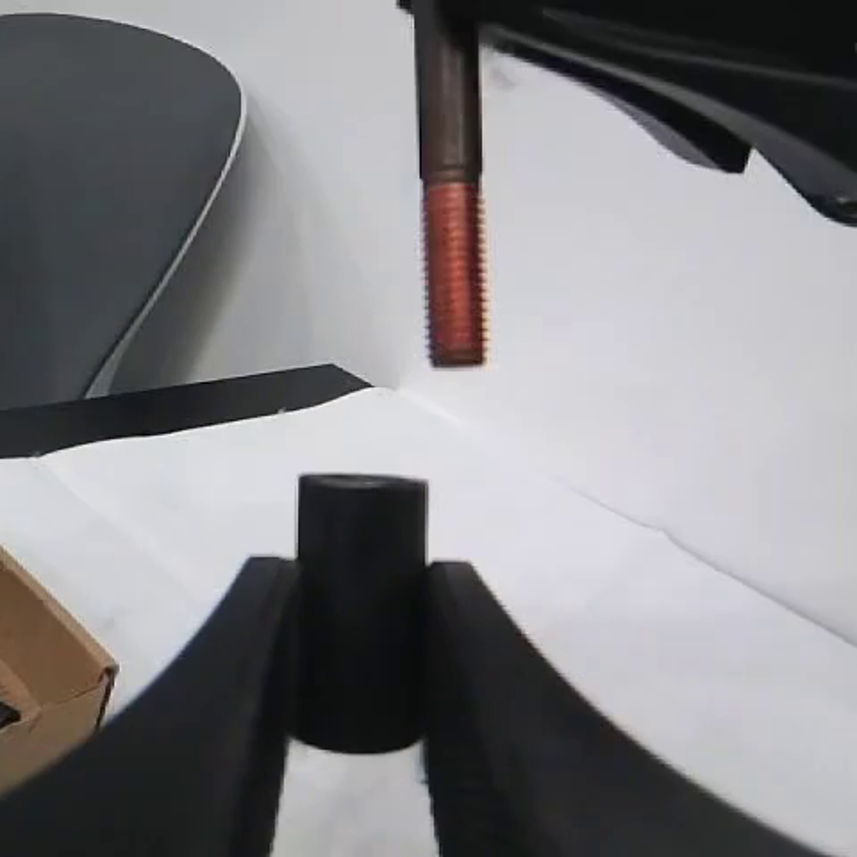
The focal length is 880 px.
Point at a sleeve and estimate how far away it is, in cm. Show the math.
Location: (361, 616)
Edge pixels: (360, 752), (362, 476)
Size in pixels = √((362 − 360)² + (752 − 476)²) = 276 px
Actual size ≈ 3.3 cm
Depth = focal length × actual size / size in pixels = 880 × 3.3 / 276 = 10.5 cm
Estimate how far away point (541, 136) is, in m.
0.69
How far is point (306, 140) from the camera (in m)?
0.86
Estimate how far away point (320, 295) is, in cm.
87.8
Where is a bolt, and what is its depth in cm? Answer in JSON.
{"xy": [452, 215], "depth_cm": 12.5}
